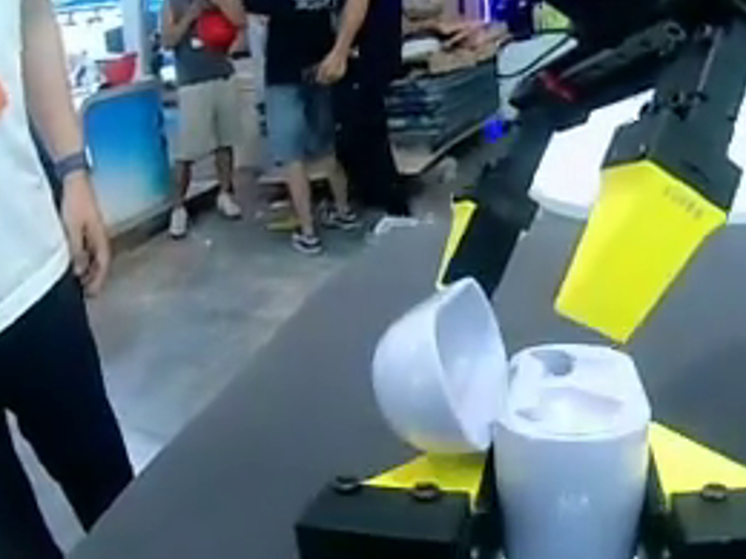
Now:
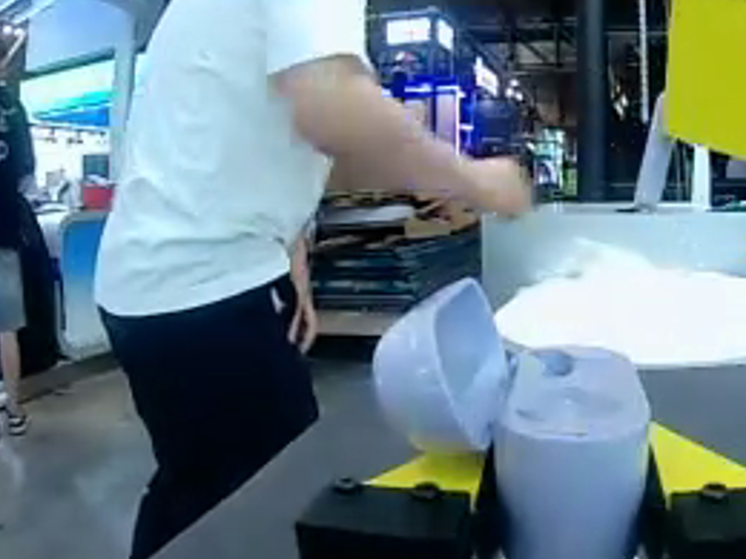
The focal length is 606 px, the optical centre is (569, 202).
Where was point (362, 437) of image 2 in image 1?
[347, 322]
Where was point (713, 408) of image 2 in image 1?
[720, 283]
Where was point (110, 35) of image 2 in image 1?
out of view
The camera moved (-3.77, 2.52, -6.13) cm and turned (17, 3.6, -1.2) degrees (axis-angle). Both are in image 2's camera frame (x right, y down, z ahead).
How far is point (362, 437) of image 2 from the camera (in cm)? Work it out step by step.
Match in image 1: (347, 322)
Lens distortion: too large to triangulate
Depth ≈ 47.0 cm
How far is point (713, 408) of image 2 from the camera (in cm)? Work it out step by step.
Match in image 1: (720, 283)
Lens distortion: too large to triangulate
Depth ≈ 53.3 cm
